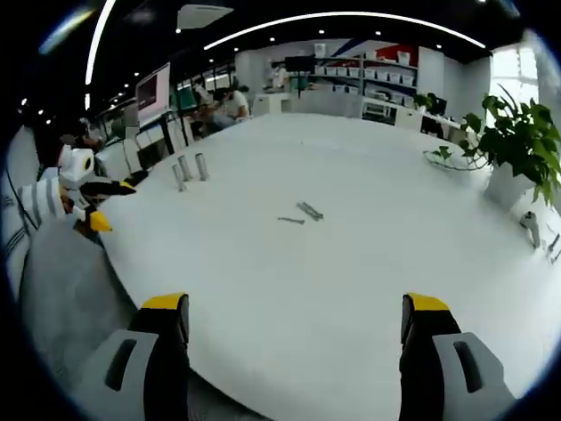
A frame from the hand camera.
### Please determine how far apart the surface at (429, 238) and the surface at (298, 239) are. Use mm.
Roughly 208 millimetres

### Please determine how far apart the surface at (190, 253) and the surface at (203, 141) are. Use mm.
Roughly 644 millimetres

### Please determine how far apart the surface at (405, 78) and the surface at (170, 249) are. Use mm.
Roughly 5299 millimetres

